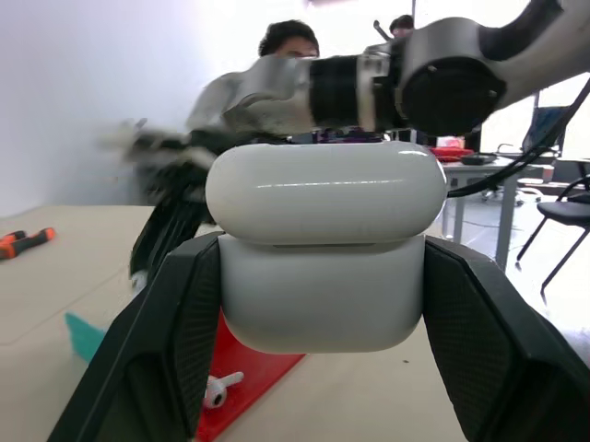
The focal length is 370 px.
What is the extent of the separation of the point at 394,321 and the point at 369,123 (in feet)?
0.712

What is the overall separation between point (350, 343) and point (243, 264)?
0.032 m

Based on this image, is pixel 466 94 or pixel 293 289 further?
pixel 466 94

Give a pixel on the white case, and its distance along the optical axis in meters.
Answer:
(324, 245), 0.086 meters

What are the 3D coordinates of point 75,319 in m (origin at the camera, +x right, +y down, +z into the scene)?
(-0.155, 0.069, 0.255)

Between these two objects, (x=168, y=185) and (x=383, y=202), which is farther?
(x=168, y=185)

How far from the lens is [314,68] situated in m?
0.272

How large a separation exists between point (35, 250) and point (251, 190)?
597mm

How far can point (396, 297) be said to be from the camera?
3.31 inches

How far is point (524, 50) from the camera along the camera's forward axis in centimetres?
23.0

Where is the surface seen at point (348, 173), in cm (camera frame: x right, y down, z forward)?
(1.2, -1.1, 7.9)

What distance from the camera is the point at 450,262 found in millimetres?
78

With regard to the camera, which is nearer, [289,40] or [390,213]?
[390,213]

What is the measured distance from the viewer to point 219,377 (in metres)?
0.245

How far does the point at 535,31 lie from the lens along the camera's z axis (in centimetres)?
22.7

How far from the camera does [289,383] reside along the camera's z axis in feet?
0.801

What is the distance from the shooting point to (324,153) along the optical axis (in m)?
0.083
